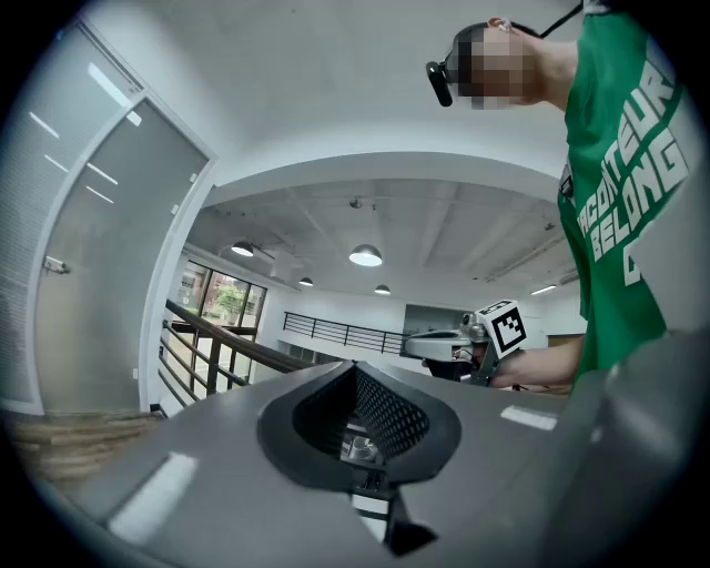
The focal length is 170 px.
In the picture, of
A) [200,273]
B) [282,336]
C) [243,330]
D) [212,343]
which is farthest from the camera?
[282,336]

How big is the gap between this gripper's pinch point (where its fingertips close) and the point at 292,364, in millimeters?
701

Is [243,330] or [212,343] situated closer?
[212,343]

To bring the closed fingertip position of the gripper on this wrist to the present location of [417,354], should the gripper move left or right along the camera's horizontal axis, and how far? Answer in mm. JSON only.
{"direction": "right", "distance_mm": 92}

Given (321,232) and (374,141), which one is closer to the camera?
(374,141)

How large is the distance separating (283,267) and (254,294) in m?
2.397

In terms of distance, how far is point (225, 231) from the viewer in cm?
371.1

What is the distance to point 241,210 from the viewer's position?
132.94 inches

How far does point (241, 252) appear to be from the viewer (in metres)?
3.214

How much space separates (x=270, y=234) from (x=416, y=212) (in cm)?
391.5

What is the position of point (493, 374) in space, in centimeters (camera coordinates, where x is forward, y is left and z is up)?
(19.2, -20.9, -14.3)

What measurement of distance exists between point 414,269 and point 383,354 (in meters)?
3.282

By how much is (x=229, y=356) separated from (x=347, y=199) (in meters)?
5.964

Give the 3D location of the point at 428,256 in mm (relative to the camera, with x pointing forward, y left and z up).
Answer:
(4893, -2275, 723)

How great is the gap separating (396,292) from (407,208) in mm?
3381

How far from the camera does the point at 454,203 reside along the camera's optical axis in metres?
2.778

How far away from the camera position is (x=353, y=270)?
20.725ft

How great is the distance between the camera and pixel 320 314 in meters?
6.445

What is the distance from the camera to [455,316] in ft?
17.805

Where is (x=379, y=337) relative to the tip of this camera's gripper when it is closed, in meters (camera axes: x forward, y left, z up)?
(5.731, -0.899, -2.032)

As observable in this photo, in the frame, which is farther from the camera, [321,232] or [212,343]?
[321,232]

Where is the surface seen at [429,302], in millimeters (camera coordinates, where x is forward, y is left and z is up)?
(5567, -2630, -776)

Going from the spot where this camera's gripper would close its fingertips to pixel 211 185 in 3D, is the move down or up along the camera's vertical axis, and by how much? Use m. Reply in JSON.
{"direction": "up", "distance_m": 0.914}

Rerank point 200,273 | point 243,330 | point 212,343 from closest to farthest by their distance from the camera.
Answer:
1. point 212,343
2. point 200,273
3. point 243,330

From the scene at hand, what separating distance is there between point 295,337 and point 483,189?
735.1 cm

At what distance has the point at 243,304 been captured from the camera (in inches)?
202.78

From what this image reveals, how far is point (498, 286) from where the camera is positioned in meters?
5.136
